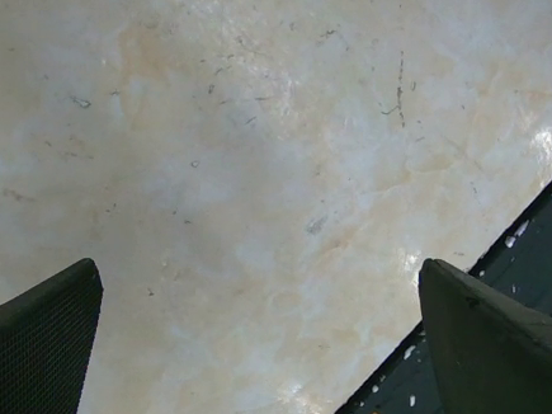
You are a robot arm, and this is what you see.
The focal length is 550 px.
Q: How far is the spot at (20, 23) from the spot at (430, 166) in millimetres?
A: 178
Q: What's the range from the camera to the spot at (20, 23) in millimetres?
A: 177
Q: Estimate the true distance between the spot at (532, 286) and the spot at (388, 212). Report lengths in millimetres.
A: 101
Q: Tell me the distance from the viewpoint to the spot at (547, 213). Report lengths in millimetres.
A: 286
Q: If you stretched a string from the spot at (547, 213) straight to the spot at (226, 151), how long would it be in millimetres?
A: 177
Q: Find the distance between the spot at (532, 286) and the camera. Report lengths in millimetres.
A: 290
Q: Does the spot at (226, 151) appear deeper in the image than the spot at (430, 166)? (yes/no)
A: No
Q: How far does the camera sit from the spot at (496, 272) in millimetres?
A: 280
